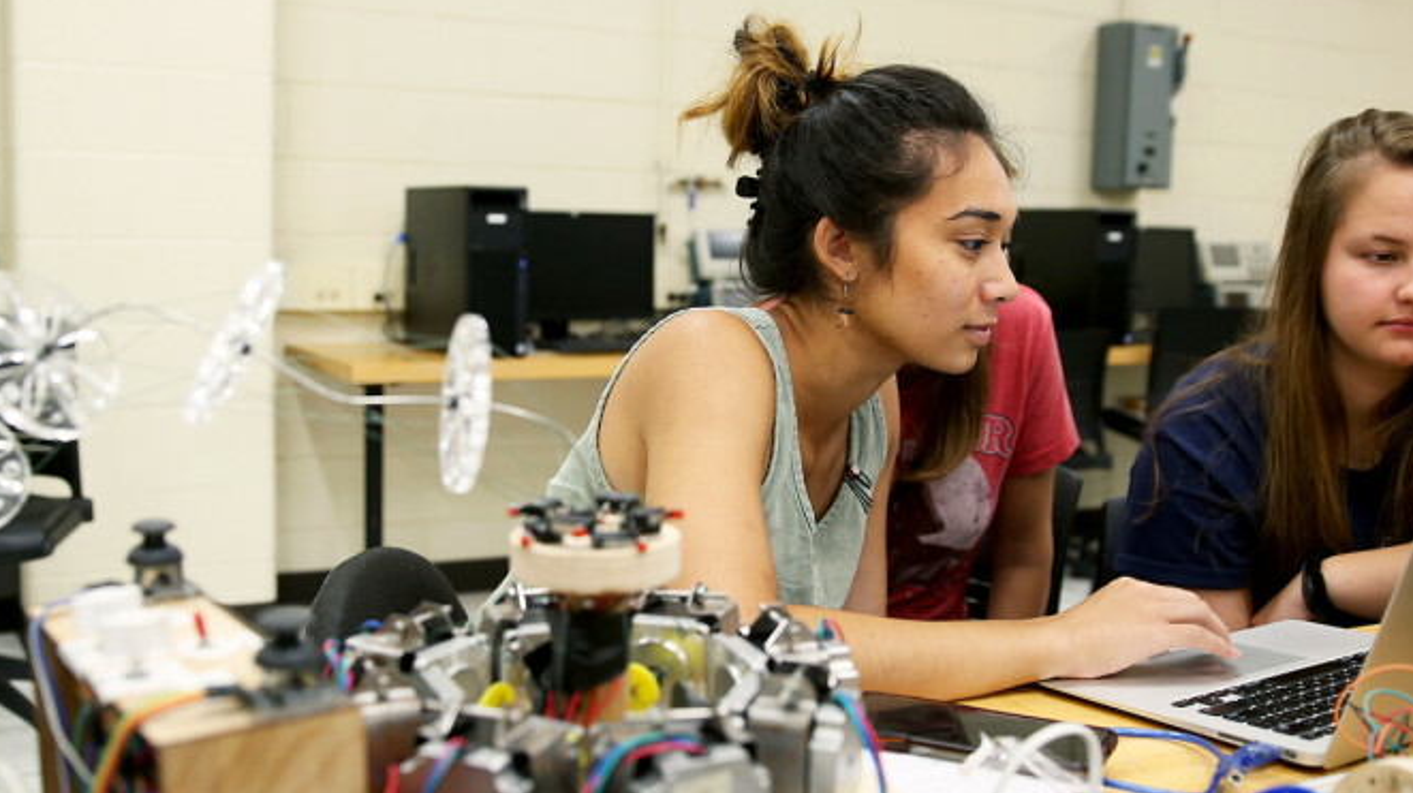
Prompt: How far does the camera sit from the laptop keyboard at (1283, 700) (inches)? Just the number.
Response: 43.1

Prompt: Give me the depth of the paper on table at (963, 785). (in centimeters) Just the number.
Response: 92.2

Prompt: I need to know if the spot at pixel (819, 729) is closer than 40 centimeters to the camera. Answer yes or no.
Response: no

